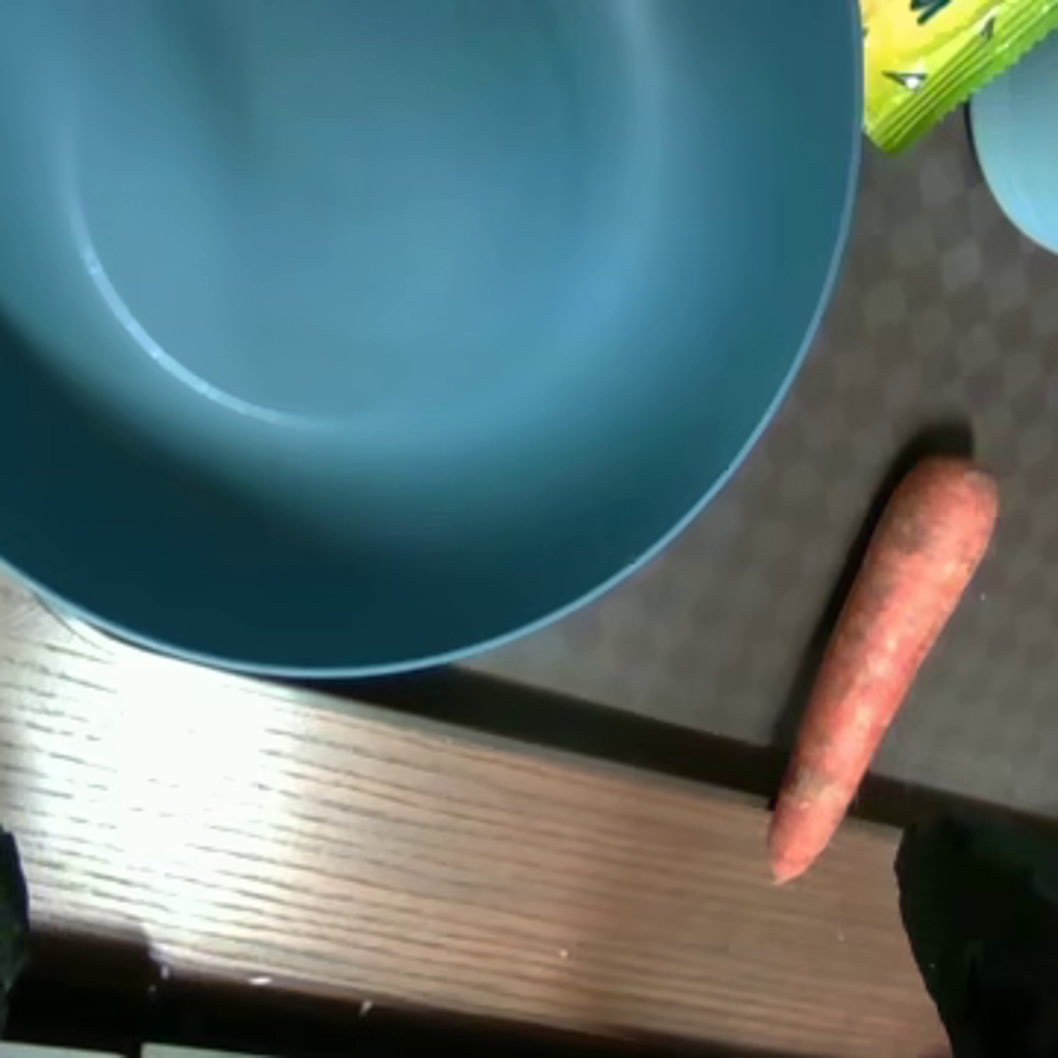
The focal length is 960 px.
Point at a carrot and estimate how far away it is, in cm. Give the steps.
Location: (933, 530)
Opposite edges: (771, 857), (968, 462)
Size in the image = sqrt((968 - 771)**2 + (857 - 462)**2) = 441 px
Actual size ~ 12.8 cm
Depth = focal length * actual size / size in the image = 960 * 12.8 / 441 = 27.9 cm
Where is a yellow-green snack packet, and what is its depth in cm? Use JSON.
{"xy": [947, 45], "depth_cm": 20.3}
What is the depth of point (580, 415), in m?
0.23
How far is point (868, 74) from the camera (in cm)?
20.8
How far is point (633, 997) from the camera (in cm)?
33.4
